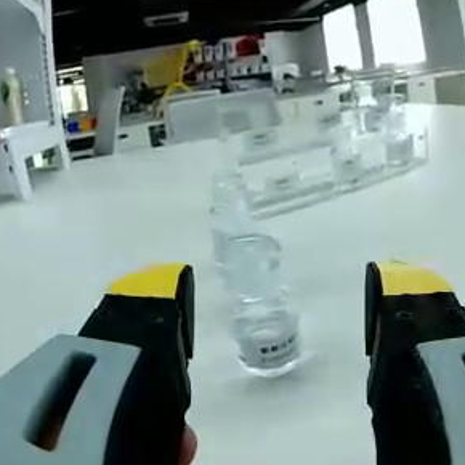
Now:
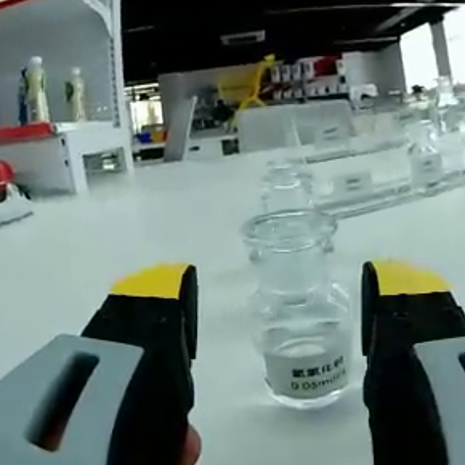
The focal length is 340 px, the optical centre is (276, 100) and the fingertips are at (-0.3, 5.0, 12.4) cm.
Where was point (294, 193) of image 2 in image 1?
[239, 206]
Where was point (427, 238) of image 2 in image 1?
[350, 232]
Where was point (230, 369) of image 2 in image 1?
[208, 353]
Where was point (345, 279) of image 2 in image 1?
[289, 279]
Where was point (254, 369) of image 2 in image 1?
[230, 350]
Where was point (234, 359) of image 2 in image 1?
[215, 345]
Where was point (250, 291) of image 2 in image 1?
[220, 289]
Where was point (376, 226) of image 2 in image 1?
[303, 222]
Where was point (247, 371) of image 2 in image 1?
[225, 352]
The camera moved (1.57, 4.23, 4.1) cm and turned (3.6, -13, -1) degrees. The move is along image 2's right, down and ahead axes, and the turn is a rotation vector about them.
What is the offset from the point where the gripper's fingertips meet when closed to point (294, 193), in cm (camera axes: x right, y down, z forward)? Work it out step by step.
In image 1: (239, 206)
Lens distortion: too large to triangulate
Depth ≈ 22.6 cm
Right of the camera = (x - centre x) × depth / focal length = (294 - 276) × 22.6 / 340 = 1.2 cm
Down from the camera = (y - centre y) × depth / focal length = (193 - 100) × 22.6 / 340 = 6.2 cm
From the fingertips = (right, down, depth) - fingertips = (1.2, 6.2, 22.6) - (-0.3, 5.0, 12.4) = (1.5, 1.2, 10.2) cm
Between the fingers? no
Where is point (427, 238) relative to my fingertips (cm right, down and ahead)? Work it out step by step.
In image 1: (350, 232)
Lens distortion: too large to triangulate
Depth ≈ 27.3 cm
Right of the camera ≈ 13.9 cm
Down from the camera ≈ 12.7 cm
From the fingertips = (right, down, depth) - fingertips = (13.9, 12.7, 27.3) - (-0.3, 5.0, 12.4) = (14.2, 7.7, 14.9) cm
Between the fingers? no
